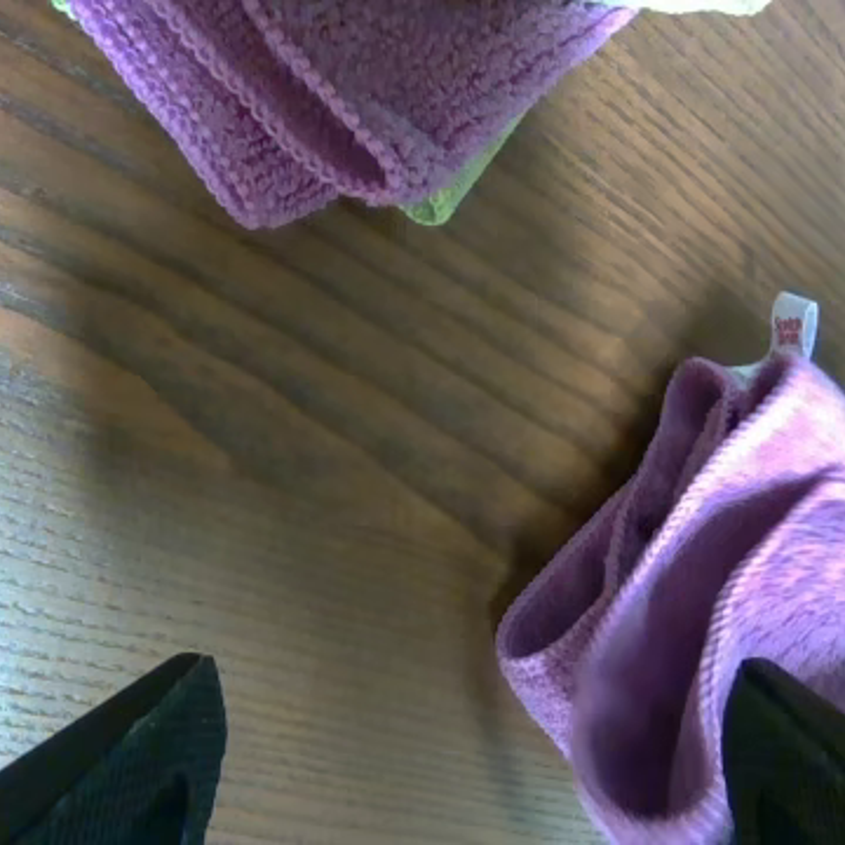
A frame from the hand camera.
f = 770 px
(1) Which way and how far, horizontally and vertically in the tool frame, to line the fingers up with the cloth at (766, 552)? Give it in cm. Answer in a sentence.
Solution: The gripper should go 7.4 centimeters to the right and 3.7 centimeters down.
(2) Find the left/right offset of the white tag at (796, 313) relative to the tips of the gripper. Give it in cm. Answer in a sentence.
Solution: The lateral offset of the white tag at (796, 313) from the gripper fingertips is 10.0 centimeters to the right.
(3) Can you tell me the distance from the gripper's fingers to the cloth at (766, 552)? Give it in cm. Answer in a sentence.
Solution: From the end effector fingertips to the cloth at (766, 552) it is 11.6 centimeters.
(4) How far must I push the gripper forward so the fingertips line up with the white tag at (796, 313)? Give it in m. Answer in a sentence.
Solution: Along where the gripper points, the separation between its tips and the white tag at (796, 313) is 0.151 meters.
